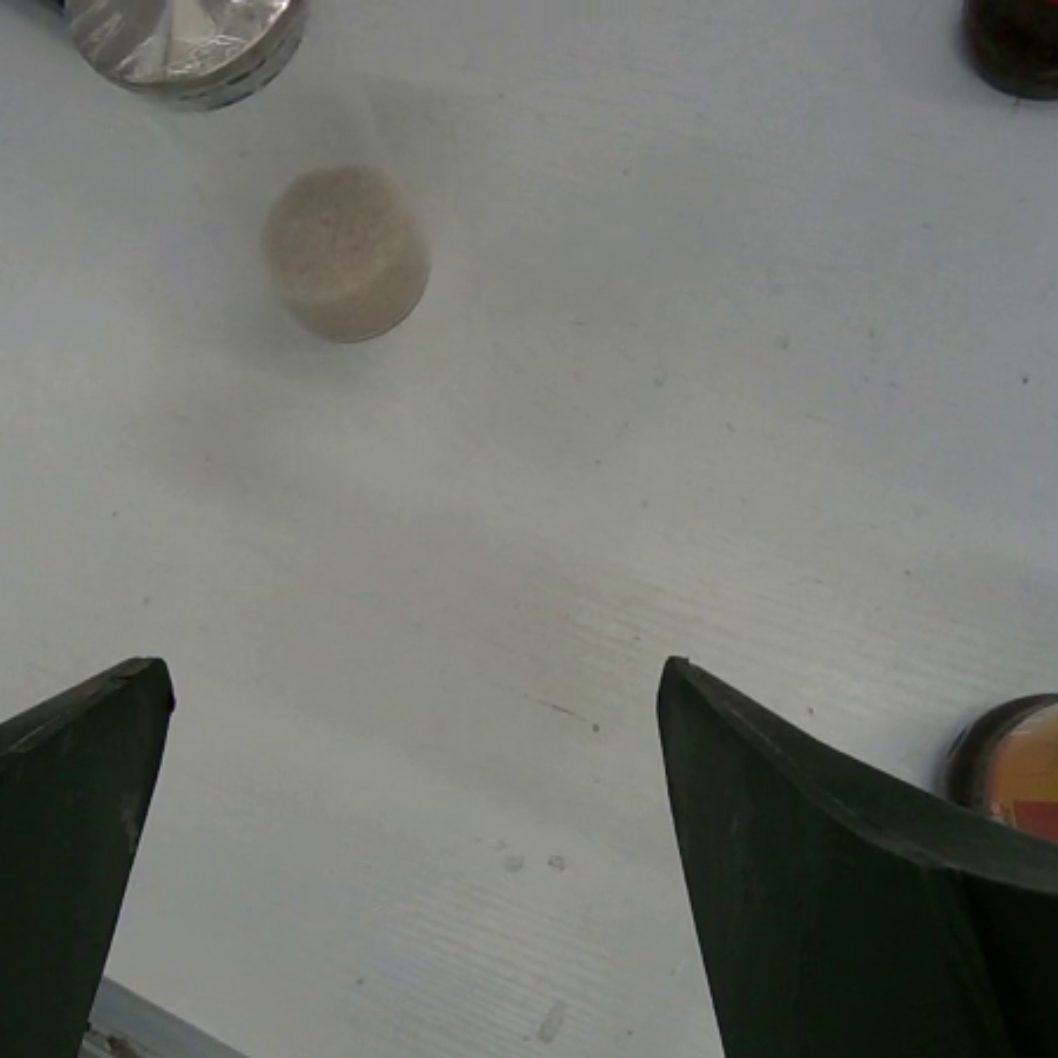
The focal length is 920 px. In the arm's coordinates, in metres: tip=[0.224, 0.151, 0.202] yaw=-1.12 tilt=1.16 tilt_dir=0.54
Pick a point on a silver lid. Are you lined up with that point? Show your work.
Silver lid: pixel (196, 52)
Spot straight below the gripper: (545, 761)
Offset right in the picture ≈ -0.067 m
Offset up in the picture ≈ 0.167 m
Picture right, in the arm's axes = (cos(yaw), sin(yaw)) = (cos(-1.12), sin(-1.12)) = (0.436, -0.900)
Picture up, in the arm's axes = (-sin(yaw), cos(yaw)) = (0.900, 0.436)
Move = offset right × picture right + offset up × picture up = -0.067 × (0.436, -0.900) + 0.167 × (0.900, 0.436) = (0.121, 0.133) m
New position = tip + move = (0.224, 0.151) + (0.121, 0.133) = (0.345, 0.284) m
Distance to move = √(0.121² + 0.133²) = 0.180 m
Lined up (within 0.02 m)? 0.180 ≥ 0.02, so no
